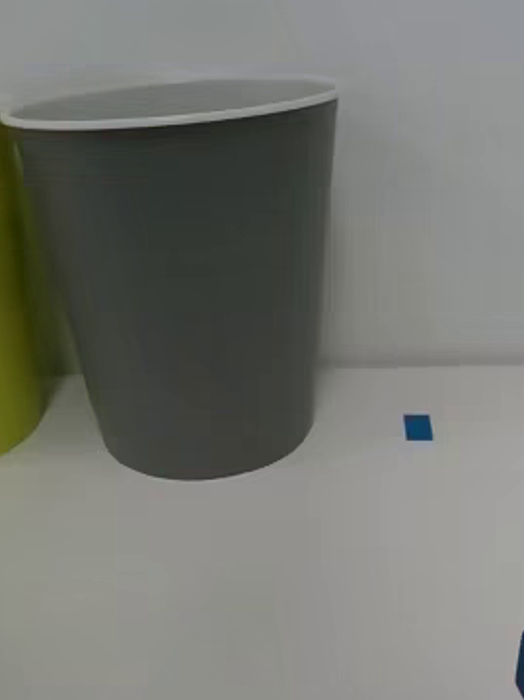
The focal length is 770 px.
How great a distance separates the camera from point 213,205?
0.421m

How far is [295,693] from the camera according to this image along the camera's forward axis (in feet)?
1.095

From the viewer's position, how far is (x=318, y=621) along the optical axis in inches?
14.82

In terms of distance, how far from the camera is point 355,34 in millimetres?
548

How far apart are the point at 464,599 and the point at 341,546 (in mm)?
77

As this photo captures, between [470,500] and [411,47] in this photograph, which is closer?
[470,500]

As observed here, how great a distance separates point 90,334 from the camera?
0.486 metres

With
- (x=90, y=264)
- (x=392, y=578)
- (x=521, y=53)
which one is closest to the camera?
(x=392, y=578)

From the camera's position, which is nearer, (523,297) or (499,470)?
(499,470)

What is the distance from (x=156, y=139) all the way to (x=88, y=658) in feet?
0.869

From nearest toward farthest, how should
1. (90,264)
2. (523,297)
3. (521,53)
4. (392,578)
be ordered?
(392,578)
(90,264)
(521,53)
(523,297)

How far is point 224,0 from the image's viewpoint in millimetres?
554

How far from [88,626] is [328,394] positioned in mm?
287

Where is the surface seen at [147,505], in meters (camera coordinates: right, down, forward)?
(-0.075, 0.102, 0.489)

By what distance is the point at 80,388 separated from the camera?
667 millimetres

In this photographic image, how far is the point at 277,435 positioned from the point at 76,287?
0.162 m

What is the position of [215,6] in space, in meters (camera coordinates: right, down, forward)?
(-0.033, -0.235, 0.557)

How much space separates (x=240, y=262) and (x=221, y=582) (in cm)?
18.0

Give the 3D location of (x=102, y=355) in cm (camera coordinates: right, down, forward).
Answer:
(-10.2, 0.4, 48.9)

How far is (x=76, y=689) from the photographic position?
353 millimetres

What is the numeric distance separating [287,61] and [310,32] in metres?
0.024

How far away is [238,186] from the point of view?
1.376 feet

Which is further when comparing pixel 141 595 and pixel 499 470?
pixel 499 470
